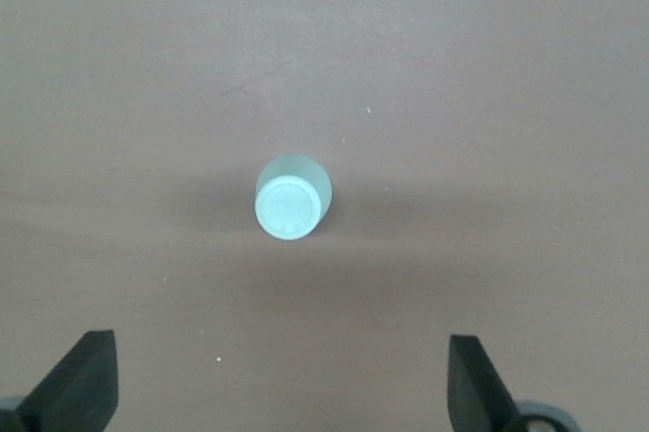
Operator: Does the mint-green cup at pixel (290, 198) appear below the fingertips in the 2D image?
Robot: No.
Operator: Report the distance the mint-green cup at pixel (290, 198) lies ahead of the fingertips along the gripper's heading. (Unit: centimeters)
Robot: Looks like 31.5 centimeters.
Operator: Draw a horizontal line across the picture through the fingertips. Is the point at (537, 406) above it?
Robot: No.
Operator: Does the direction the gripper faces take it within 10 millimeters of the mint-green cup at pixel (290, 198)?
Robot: No
